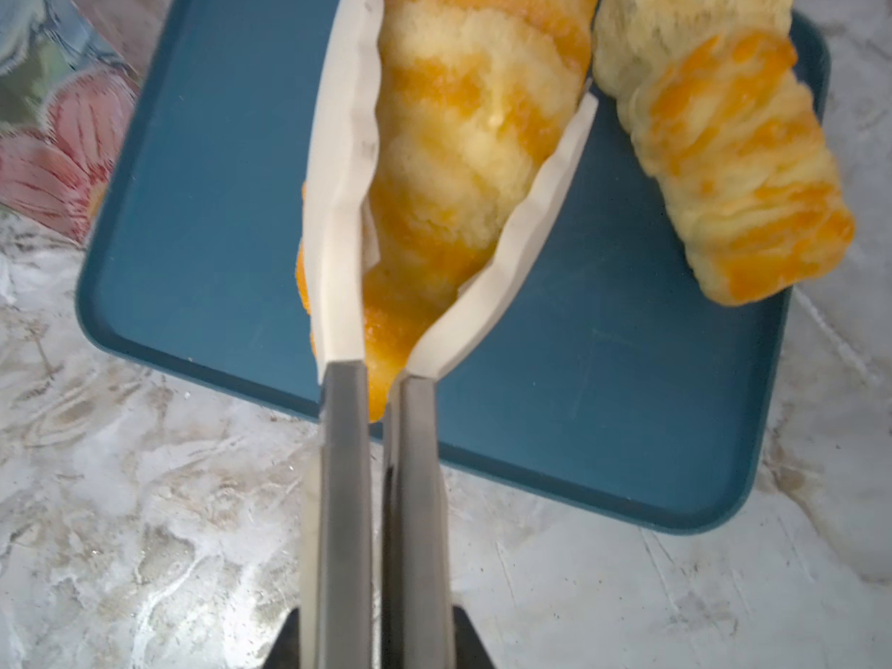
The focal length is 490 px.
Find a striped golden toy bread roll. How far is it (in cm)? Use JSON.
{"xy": [737, 158], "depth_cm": 19.6}
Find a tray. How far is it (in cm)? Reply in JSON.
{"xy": [607, 403], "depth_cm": 25.2}
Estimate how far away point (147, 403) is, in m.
0.29
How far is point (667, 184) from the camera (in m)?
0.22
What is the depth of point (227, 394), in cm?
27.3
